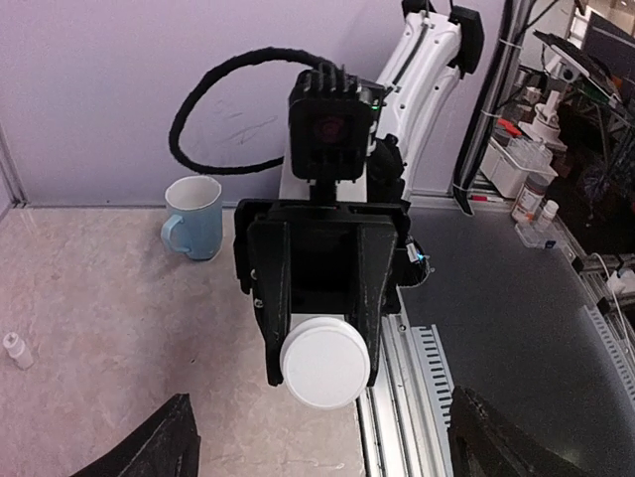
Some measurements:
- Find which of the spot at (93, 287) and the spot at (261, 420) lies farther from the camera.
- The spot at (93, 287).
- Give me the depth of the spot at (198, 290). Use centimetres. Roughly is fine.
- 49 centimetres.
- Depth estimate for the spot at (462, 177), please. Use centimetres. Roughly is fine.
- 69 centimetres.
- Is the spot at (337, 128) nearer to the point the photo was taken from than the spot at (399, 66)? Yes or no?
- Yes.
